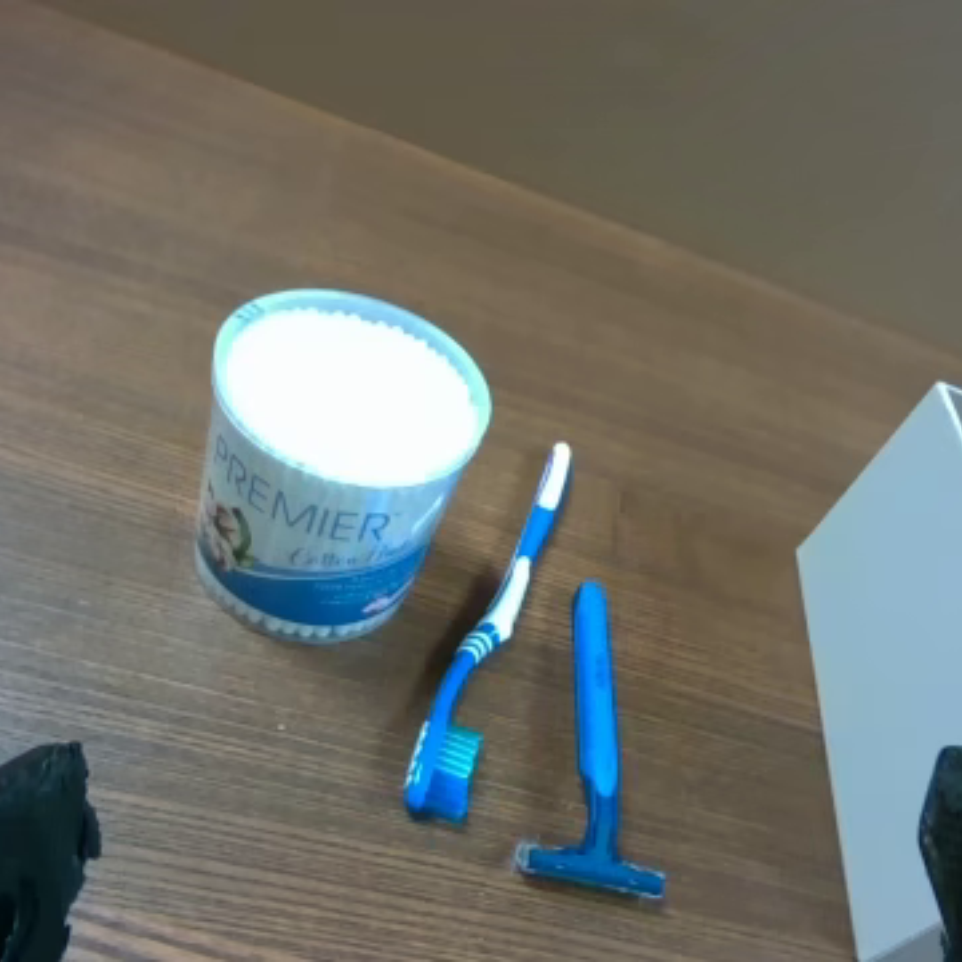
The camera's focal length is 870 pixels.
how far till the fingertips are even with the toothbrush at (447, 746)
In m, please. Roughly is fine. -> 0.12 m
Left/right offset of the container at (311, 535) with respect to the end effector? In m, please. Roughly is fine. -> left by 0.06 m
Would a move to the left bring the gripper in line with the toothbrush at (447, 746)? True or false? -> true
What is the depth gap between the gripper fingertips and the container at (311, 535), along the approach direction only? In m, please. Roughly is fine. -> 0.14 m
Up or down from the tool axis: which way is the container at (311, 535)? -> down
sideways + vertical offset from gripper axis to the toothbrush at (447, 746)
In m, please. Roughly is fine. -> left by 0.02 m, down by 0.11 m
